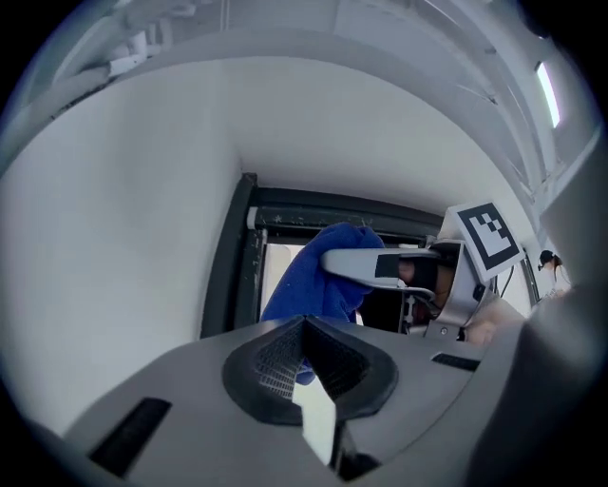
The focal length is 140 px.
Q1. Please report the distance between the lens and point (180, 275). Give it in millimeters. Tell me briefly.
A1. Close to 142 mm.

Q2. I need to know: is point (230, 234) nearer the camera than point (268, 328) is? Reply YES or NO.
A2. NO.

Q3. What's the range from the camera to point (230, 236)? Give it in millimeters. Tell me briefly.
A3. Somewhere near 237 mm.

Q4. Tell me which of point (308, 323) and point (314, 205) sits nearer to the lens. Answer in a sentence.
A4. The closer one is point (308, 323).

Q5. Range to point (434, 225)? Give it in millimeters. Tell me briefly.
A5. Somewhere near 348 mm.

